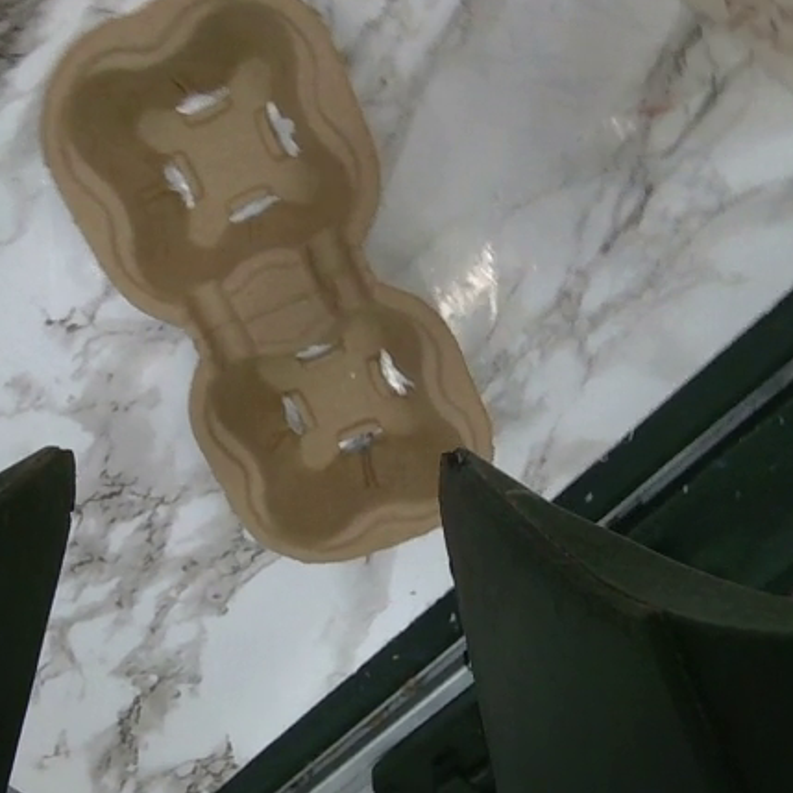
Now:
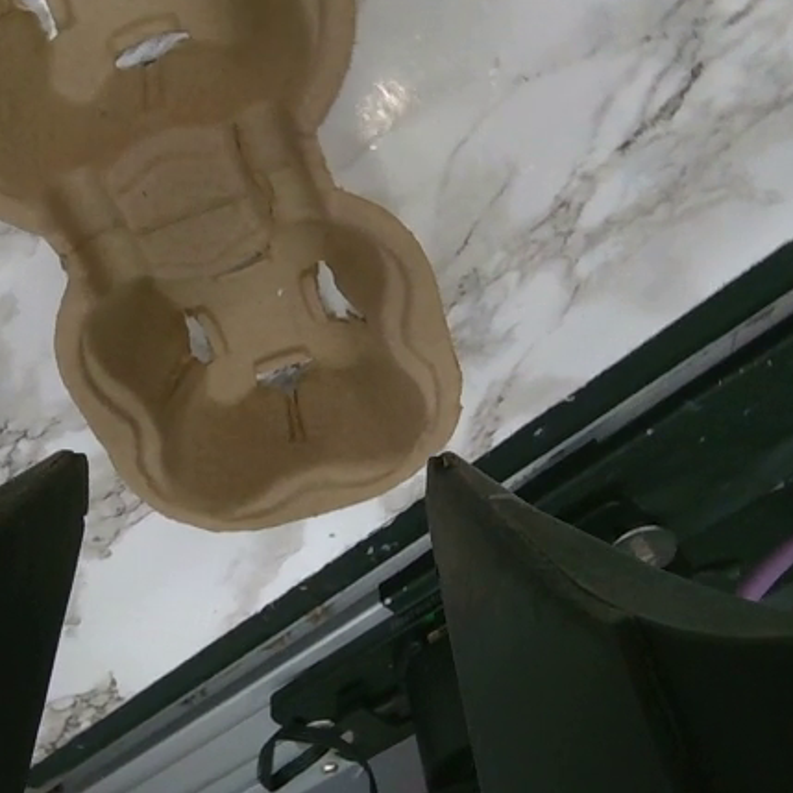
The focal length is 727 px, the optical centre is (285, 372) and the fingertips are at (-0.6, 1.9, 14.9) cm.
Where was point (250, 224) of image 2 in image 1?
[321, 311]
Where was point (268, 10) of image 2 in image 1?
[326, 174]
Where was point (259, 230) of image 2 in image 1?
[328, 315]
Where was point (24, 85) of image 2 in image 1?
[173, 236]
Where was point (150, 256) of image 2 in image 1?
[254, 335]
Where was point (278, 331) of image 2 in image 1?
[353, 407]
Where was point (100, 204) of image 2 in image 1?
[220, 305]
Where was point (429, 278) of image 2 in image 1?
[453, 344]
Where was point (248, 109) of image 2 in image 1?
[316, 236]
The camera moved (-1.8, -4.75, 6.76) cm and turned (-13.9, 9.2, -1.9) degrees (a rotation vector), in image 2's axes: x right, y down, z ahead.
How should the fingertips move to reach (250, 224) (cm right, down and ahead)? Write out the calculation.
Match in image 1: (321, 311)
Lens distortion: small
With the camera's turn undone = (321, 311) rotated by (13.9, -9.2, 1.9) degrees = (207, 124)
Parallax in y = 124 − 224 = -100 px
Pixels from centre = 124 − 372 = -248 px
Depth = (focal length × move down − pixels from centre × move ahead) ÷ parallax = (727 × (-4.75) − (-248) × 6.76) ÷ (-100) = (-3453.25 − (-1676.48)) ÷ (-100) = -1776.77 ÷ (-100) = 17.8 cm
Right of the camera = (x − centre x) × depth ÷ focal length = (250 − 285) × 17.8 ÷ 727 = -0.9 cm
Down from the camera = (y − centre y) × depth ÷ focal length = (224 − 372) × 17.8 ÷ 727 = -3.6 cm
From the fingertips = (right, down, depth) − fingertips = (-0.9, -3.6, 17.8) − (-0.6, 1.9, 14.9) = (-0.3, -5.5, 2.9) cm
Between the fingers? no
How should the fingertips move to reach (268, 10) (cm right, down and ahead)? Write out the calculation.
Match in image 1: (326, 174)
Lens distortion: small
With the camera's turn undone = (326, 174) rotated by (13.9, -9.2, 1.9) degrees = (217, -35)
Parallax in x = 217 − 268 = -51 px
Pixels from centre = 217 − 285 = -68 px
Depth = (focal length × move right − pixels from centre × move ahead) ÷ parallax = (727 × (-1.8) − (-68) × 6.76) ÷ (-51) = (-1308.6 − (-459.68)) ÷ (-51) = -848.92 ÷ (-51) = 16.6 cm
Right of the camera = (x − centre x) × depth ÷ focal length = (268 − 285) × 16.6 ÷ 727 = -0.4 cm
Down from the camera = (y − centre y) × depth ÷ focal length = (10 − 372) × 16.6 ÷ 727 = -8.3 cm
From the fingertips = (right, down, depth) − fingertips = (-0.4, -8.3, 16.6) − (-0.6, 1.9, 14.9) = (0.2, -10.2, 1.7) cm
Between the fingers? no
